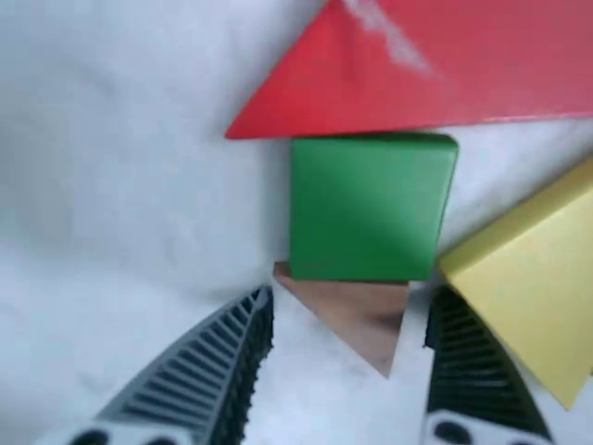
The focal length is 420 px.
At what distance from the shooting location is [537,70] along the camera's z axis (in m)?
0.084

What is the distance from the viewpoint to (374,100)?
8.9 cm

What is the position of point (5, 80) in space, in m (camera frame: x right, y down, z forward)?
(-0.066, -0.033, 0.095)

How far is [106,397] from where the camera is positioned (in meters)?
0.146

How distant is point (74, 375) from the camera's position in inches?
5.57

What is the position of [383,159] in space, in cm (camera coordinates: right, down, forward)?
(1.9, -1.4, 9.4)

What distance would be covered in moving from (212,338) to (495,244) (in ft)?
0.246

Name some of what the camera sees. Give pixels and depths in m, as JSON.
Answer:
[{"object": "yellow triangle", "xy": [528, 279], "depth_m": 0.112}, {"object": "small brown triangle", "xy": [357, 311], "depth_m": 0.116}, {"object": "green square", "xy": [371, 205], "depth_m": 0.099}, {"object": "red triangle", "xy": [445, 65], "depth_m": 0.085}]

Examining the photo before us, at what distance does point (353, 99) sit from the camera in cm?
8.9

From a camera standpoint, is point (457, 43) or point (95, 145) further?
point (95, 145)

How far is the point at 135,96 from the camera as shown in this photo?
0.320 ft

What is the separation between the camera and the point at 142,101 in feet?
0.321

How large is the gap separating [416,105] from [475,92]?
1.2cm

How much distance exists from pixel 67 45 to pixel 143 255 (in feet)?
0.181

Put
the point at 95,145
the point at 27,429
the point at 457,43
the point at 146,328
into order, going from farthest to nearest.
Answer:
the point at 27,429 > the point at 146,328 > the point at 95,145 > the point at 457,43

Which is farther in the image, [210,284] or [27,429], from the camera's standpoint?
[27,429]

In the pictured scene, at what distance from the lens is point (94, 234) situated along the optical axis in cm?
11.5

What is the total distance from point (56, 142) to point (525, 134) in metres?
0.114
